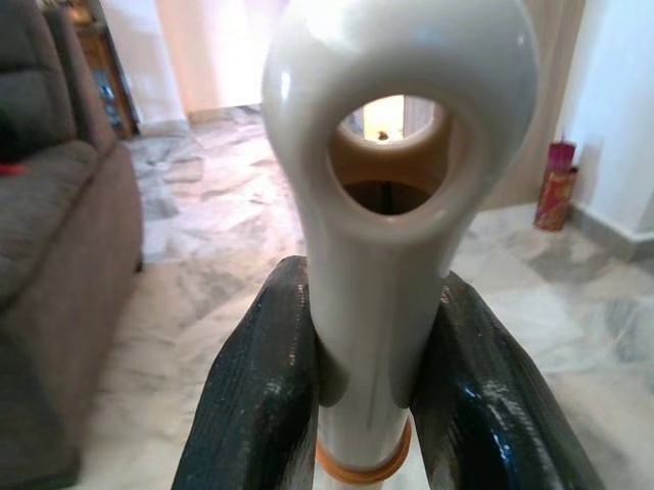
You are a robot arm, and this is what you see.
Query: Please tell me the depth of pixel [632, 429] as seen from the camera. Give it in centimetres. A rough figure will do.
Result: 84
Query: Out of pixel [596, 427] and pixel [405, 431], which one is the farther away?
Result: pixel [596, 427]
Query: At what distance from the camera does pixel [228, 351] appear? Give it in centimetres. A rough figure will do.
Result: 7
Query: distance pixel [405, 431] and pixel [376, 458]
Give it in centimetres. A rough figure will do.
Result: 1
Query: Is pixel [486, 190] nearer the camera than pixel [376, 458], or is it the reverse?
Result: pixel [486, 190]
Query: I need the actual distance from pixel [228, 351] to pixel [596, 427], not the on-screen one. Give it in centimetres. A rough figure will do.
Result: 102
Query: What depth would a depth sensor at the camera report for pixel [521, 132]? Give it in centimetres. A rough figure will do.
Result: 6
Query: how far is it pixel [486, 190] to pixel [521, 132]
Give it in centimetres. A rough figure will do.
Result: 1
